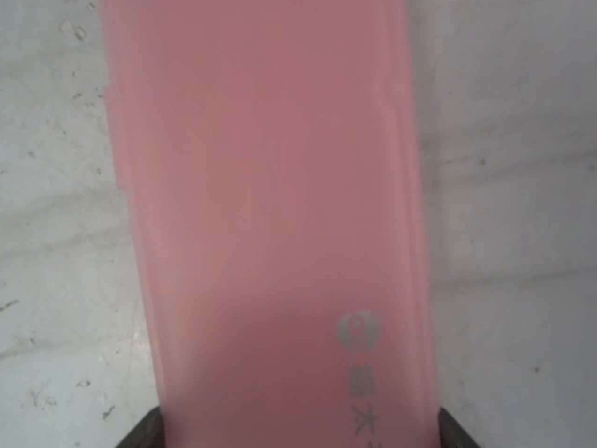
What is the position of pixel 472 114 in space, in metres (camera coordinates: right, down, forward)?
(0.050, -0.029, 0.093)

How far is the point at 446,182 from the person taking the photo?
9.4cm

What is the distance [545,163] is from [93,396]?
0.156 metres

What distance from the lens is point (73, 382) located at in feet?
0.334

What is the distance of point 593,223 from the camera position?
0.300 feet

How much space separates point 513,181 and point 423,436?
0.071 meters

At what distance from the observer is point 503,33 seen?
0.092 m

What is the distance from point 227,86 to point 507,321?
0.102m

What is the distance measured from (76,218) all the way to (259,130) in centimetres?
6.5

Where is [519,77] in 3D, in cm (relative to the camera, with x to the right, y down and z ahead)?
(6.3, -3.9, 9.2)

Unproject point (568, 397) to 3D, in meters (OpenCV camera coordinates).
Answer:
(0.082, 0.049, 0.092)

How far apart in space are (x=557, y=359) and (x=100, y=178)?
149mm

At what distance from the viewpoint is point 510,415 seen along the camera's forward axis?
0.093m

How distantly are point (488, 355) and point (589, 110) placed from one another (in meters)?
0.072

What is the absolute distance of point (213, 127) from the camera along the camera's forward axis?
8.5 cm

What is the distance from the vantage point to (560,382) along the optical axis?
9.2 cm

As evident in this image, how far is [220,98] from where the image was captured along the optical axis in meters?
0.085

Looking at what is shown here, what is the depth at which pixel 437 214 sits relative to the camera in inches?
3.71
